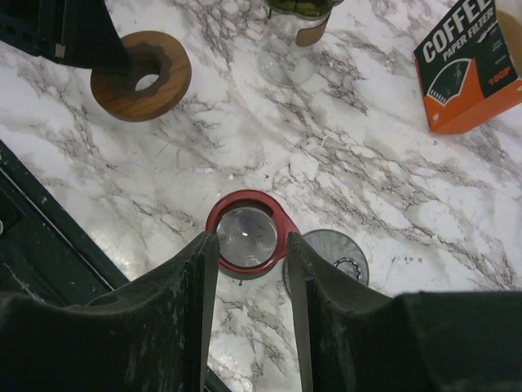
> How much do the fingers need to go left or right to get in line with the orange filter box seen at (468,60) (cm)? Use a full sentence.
Seen from the wrist camera, the orange filter box seen at (468,60) is offset from the fingertips by 25.3 centimetres to the right.
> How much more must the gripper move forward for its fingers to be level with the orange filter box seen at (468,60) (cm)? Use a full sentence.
The forward offset of the orange filter box seen at (468,60) from the gripper's fingertips along the tool axis is 28.7 centimetres.
